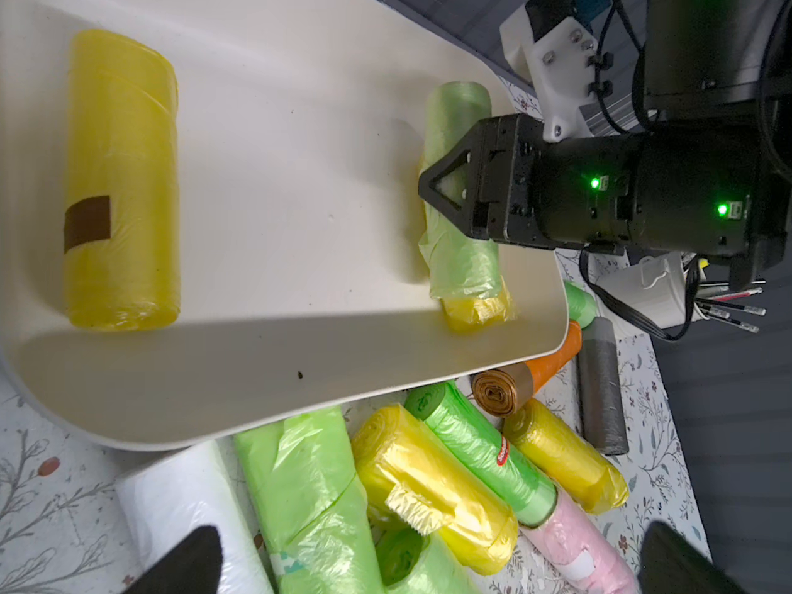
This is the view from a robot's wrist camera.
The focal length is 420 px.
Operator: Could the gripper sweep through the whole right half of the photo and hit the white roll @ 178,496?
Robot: no
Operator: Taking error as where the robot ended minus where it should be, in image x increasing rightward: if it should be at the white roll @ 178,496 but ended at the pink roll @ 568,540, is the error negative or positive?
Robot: positive
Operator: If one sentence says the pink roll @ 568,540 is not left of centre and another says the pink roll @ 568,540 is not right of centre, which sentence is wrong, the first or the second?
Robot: the second
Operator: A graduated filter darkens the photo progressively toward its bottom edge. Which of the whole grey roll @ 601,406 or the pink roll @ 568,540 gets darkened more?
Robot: the pink roll
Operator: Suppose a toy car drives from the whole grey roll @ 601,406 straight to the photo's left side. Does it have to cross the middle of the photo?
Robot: yes
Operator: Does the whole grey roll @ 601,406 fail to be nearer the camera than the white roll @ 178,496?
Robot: yes
